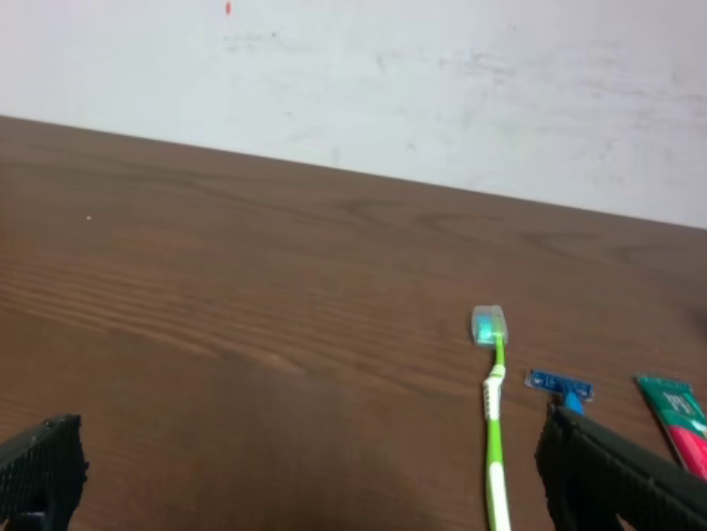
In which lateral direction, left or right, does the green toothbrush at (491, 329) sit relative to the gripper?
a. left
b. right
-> b. right
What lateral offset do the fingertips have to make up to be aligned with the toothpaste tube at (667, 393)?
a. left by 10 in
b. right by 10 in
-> b. right by 10 in
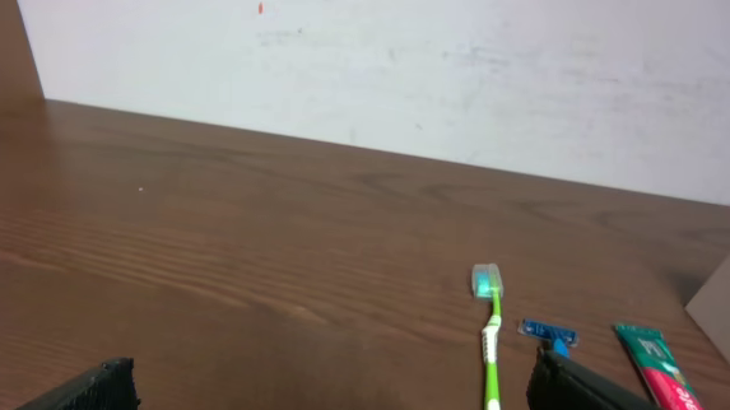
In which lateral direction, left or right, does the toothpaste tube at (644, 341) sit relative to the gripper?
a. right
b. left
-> a. right
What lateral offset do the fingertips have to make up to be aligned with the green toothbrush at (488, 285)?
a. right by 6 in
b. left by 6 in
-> a. right by 6 in
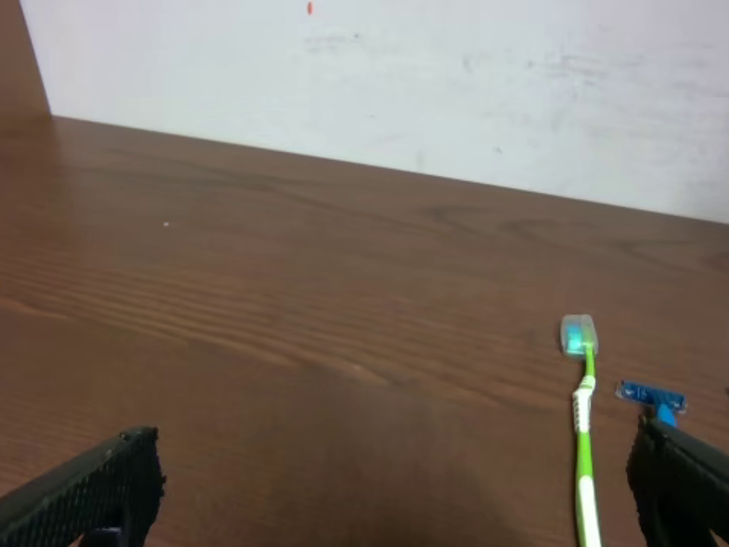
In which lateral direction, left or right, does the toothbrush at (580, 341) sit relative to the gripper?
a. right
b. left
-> a. right
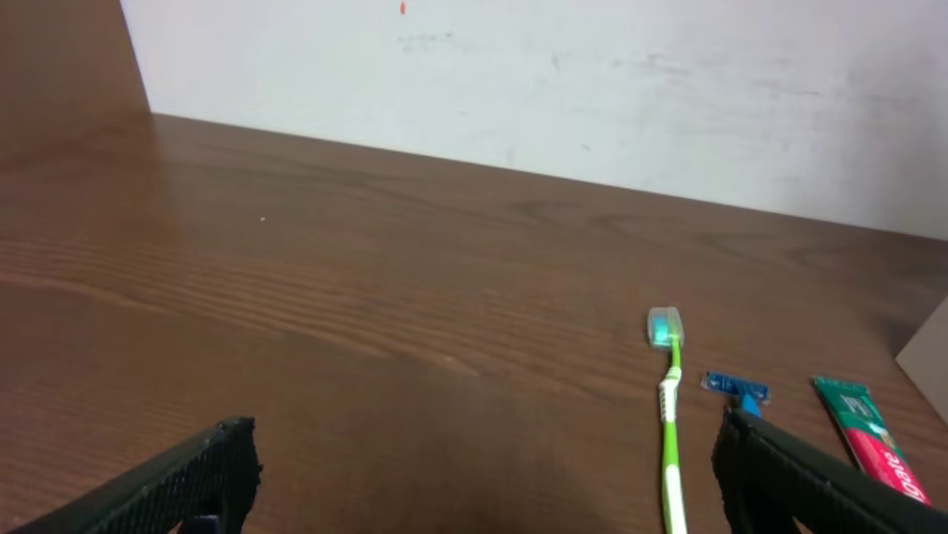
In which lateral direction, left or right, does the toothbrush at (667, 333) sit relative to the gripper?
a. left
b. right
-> b. right
